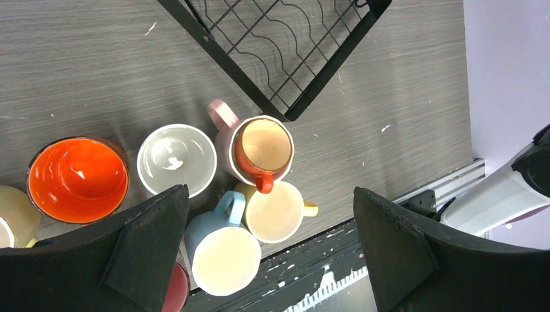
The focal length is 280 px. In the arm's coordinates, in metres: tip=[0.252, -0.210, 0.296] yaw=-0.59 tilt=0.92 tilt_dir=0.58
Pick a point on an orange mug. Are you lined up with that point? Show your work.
Orange mug: at (264, 149)
Where the gripper would land if lowered straight down: (197, 166)
Gap right in the image ~ 0.067 m
Gap up in the image ~ 0.019 m
Image right, in the arm's axes = (cos(yaw), sin(yaw)) = (cos(-0.59), sin(-0.59)) = (0.831, -0.556)
Image up, in the arm's axes = (-sin(yaw), cos(yaw)) = (0.556, 0.831)
Move = gap right * image right + gap up * image up = 0.067 * (0.831, -0.556) + 0.019 * (0.556, 0.831) = (0.066, -0.021) m
New position = tip + move = (0.252, -0.210) + (0.066, -0.021) = (0.318, -0.231) m
Distance to move = sqrt(0.066**2 + (-0.021)**2) = 0.069 m
Lined up (within 0.02 m)? 0.069 >= 0.02, so no
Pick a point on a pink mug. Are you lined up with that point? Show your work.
Pink mug: at (226, 120)
Where the gripper would land if lowered straight down: (197, 166)
Gap right in the image ~ 0.030 m
Gap up in the image ~ 0.052 m
Image right, in the arm's axes = (cos(yaw), sin(yaw)) = (cos(-0.59), sin(-0.59)) = (0.831, -0.556)
Image up, in the arm's axes = (-sin(yaw), cos(yaw)) = (0.556, 0.831)
Move = gap right * image right + gap up * image up = 0.030 * (0.831, -0.556) + 0.052 * (0.556, 0.831) = (0.054, 0.027) m
New position = tip + move = (0.252, -0.210) + (0.054, 0.027) = (0.306, -0.183) m
Distance to move = sqrt(0.054**2 + 0.027**2) = 0.060 m
Lined up (within 0.02 m)? 0.060 >= 0.02, so no
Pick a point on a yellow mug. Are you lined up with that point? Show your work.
Yellow mug: at (277, 209)
Where the gripper would land if lowered straight down: (197, 166)
Gap right in the image ~ 0.100 m
Gap up in the image ~ -0.059 m
Image right, in the arm's axes = (cos(yaw), sin(yaw)) = (cos(-0.59), sin(-0.59)) = (0.831, -0.556)
Image up, in the arm's axes = (-sin(yaw), cos(yaw)) = (0.556, 0.831)
Move = gap right * image right + gap up * image up = 0.100 * (0.831, -0.556) + (-0.059) * (0.556, 0.831) = (0.050, -0.105) m
New position = tip + move = (0.252, -0.210) + (0.050, -0.105) = (0.302, -0.315) m
Distance to move = sqrt(0.050**2 + (-0.105)**2) = 0.116 m
Lined up (within 0.02 m)? 0.116 >= 0.02, so no
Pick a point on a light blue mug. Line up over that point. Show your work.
Light blue mug: at (224, 250)
Where the gripper would land if lowered straight down: (197, 166)
Gap right in the image ~ 0.026 m
Gap up in the image ~ -0.098 m
Image right, in the arm's axes = (cos(yaw), sin(yaw)) = (cos(-0.59), sin(-0.59)) = (0.831, -0.556)
Image up, in the arm's axes = (-sin(yaw), cos(yaw)) = (0.556, 0.831)
Move = gap right * image right + gap up * image up = 0.026 * (0.831, -0.556) + (-0.098) * (0.556, 0.831) = (-0.033, -0.096) m
New position = tip + move = (0.252, -0.210) + (-0.033, -0.096) = (0.219, -0.306) m
Distance to move = sqrt((-0.033)**2 + (-0.096)**2) = 0.102 m
Lined up before moving (within 0.02 m)? 0.102 >= 0.02, so no
